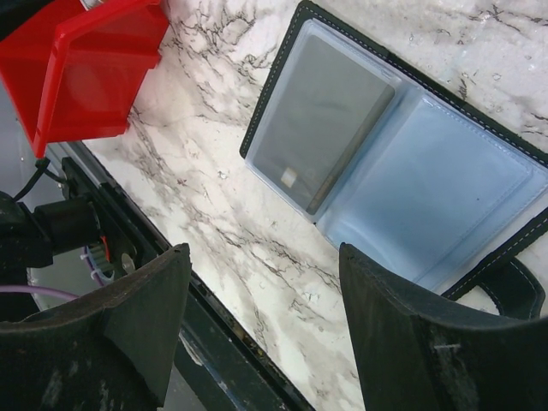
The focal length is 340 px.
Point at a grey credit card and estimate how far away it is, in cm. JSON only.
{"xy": [331, 102], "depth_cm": 17.3}
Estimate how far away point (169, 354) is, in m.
0.12
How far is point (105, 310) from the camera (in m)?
0.08
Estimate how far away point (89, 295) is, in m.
0.09
